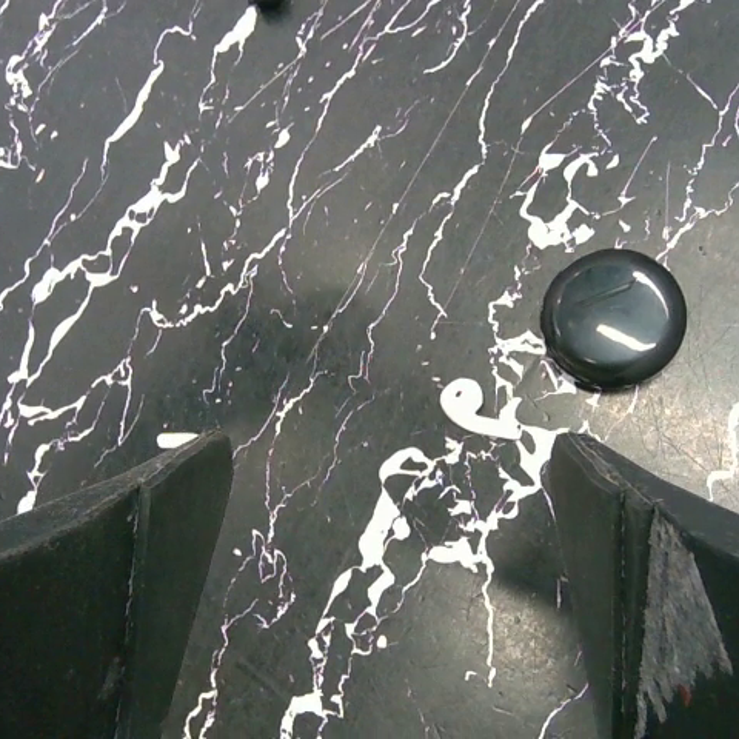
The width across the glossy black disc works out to 5 cm.
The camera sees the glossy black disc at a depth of 21 cm.
